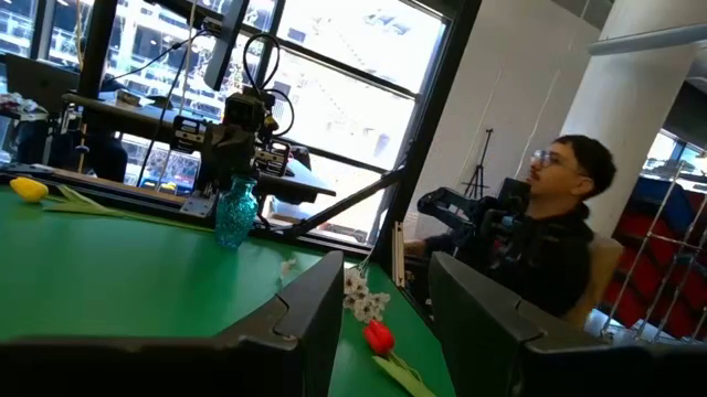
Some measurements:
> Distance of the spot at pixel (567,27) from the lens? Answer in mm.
3255 millimeters
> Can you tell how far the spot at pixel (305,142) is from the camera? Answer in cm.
352.5 centimeters
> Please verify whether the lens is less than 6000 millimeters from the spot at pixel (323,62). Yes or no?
yes
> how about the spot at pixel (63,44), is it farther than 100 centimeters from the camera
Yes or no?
yes
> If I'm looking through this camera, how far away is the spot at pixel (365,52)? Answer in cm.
343.9 centimeters
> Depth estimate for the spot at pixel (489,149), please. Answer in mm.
3468 millimeters
